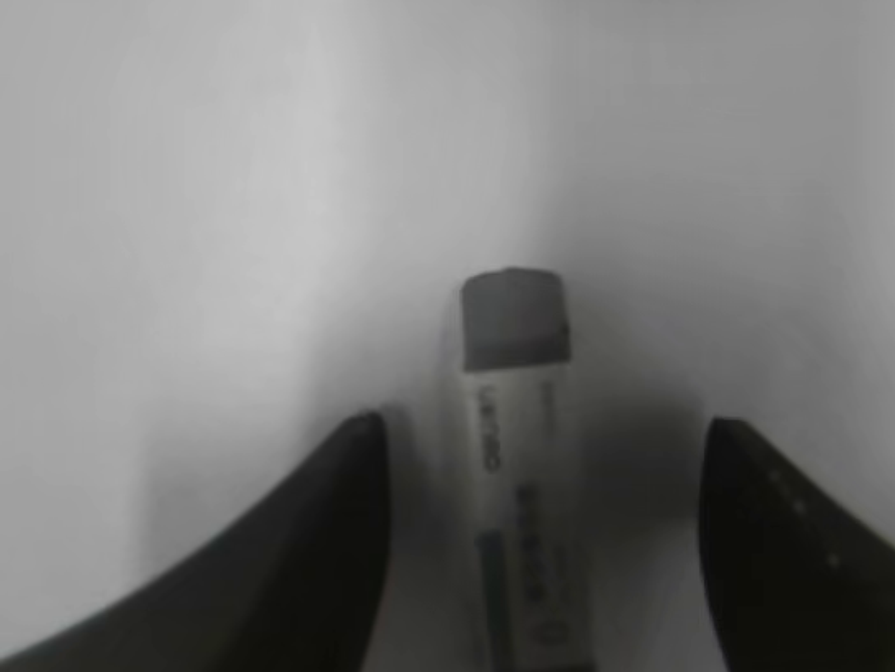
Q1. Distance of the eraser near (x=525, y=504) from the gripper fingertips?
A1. 0.5 cm

